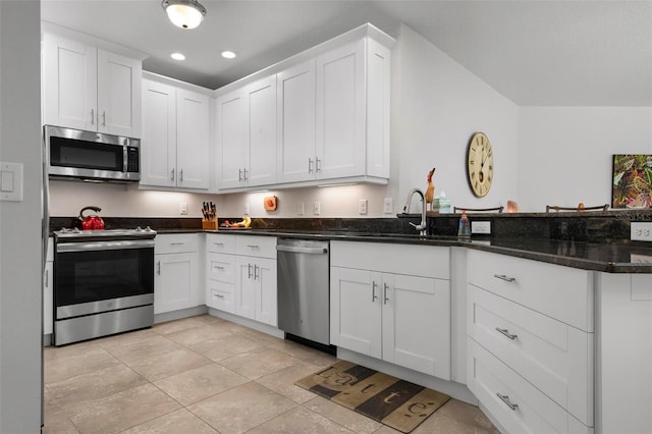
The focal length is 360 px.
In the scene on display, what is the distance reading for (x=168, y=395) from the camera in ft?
6.88

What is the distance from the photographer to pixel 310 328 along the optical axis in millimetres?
2773

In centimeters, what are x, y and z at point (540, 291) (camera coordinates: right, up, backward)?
(81, -28, -137)

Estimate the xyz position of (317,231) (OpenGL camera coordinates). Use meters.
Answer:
(-0.08, -0.14, -3.49)

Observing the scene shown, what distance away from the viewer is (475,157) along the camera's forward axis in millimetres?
4223

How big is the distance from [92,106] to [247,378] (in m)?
2.86

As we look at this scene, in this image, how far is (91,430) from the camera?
176cm

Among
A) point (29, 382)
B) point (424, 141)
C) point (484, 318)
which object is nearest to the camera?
point (29, 382)

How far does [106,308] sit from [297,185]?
6.54 ft

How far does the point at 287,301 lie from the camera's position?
2939 millimetres

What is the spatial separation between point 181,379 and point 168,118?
9.19ft

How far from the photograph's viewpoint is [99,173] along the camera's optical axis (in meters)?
3.42

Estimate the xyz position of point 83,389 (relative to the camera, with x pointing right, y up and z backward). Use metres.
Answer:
(-1.46, -1.04, -2.18)

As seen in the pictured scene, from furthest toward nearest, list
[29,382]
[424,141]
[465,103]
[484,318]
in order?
1. [465,103]
2. [424,141]
3. [484,318]
4. [29,382]

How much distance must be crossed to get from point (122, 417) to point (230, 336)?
4.28 ft

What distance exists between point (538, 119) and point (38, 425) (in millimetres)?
6174

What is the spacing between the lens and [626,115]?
5.18 m

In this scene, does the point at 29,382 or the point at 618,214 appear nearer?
the point at 29,382

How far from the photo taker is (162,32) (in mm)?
3248

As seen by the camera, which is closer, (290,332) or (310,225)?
(290,332)

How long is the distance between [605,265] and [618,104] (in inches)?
217

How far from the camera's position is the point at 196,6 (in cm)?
259

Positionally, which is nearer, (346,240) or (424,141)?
(346,240)
